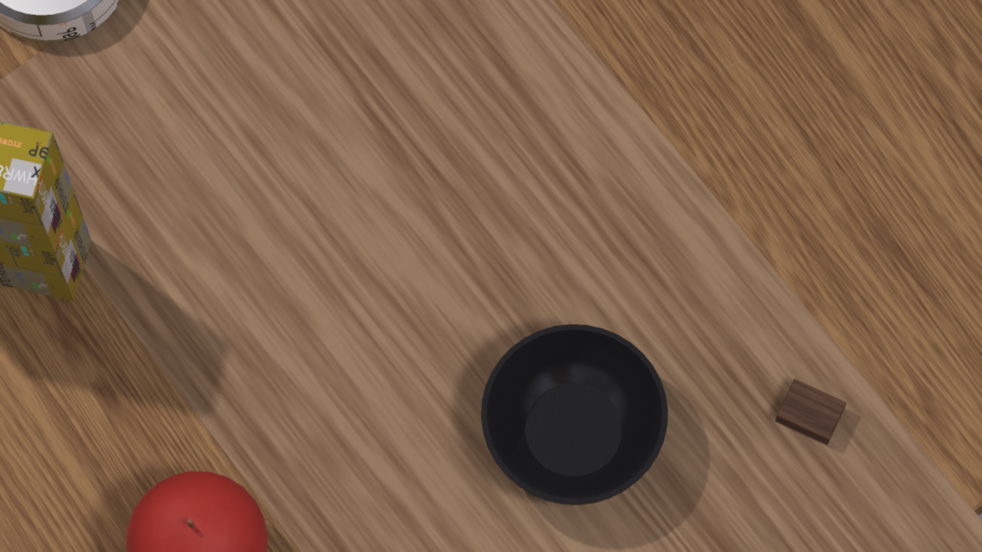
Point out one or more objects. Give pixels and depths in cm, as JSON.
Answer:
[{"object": "bowl", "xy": [574, 414], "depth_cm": 188.2}]

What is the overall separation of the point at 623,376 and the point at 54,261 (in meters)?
0.305

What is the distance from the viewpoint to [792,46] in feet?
6.401

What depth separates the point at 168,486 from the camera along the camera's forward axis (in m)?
1.817

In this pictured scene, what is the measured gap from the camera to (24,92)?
76.56 inches

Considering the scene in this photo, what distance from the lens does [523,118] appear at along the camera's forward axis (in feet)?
6.359

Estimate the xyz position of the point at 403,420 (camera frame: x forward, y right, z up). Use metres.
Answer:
(1.886, -0.046, -0.077)

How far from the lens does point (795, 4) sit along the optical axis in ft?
6.426

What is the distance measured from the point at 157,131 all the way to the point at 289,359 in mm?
150

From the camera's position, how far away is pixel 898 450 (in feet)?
6.165

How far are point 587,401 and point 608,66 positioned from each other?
0.193 m

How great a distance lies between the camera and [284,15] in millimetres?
1958

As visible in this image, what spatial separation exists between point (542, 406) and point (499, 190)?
125mm

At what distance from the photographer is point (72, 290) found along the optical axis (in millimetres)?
1895

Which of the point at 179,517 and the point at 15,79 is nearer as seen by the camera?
the point at 179,517

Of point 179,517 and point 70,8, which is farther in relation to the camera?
point 70,8

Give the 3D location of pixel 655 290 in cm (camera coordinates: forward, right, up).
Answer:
(190.7, 8.9, -0.8)
